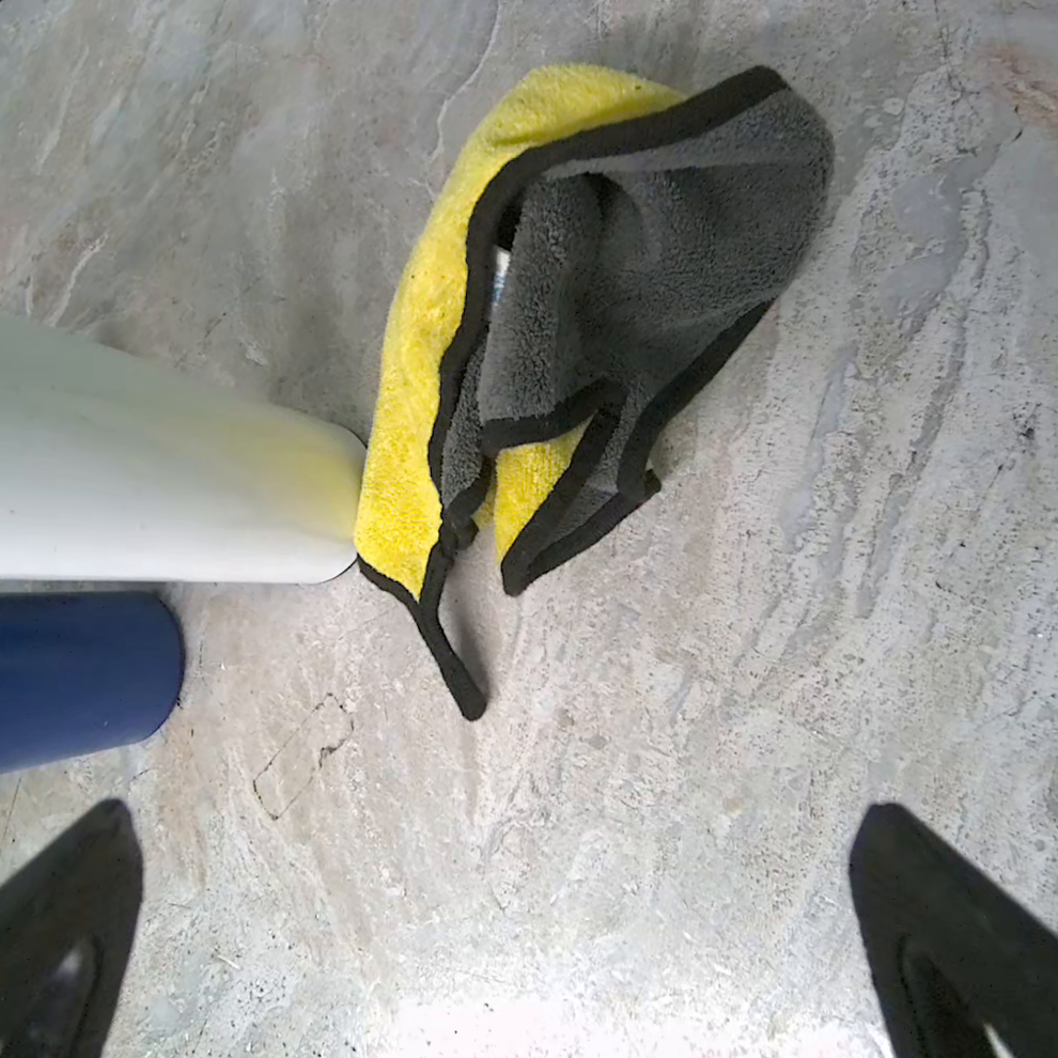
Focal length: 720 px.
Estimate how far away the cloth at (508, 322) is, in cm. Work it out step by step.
Actual size: about 9.5 cm
Edges: (410, 259), (668, 425)
Apparent size = sqrt((668 - 410)^2 + (425 - 259)^2) = 307 px
Depth = focal length * actual size / apparent size = 720 * 9.5 / 307 = 22.3 cm
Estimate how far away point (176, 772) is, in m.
0.322
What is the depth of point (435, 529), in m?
0.253
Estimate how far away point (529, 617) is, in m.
0.269
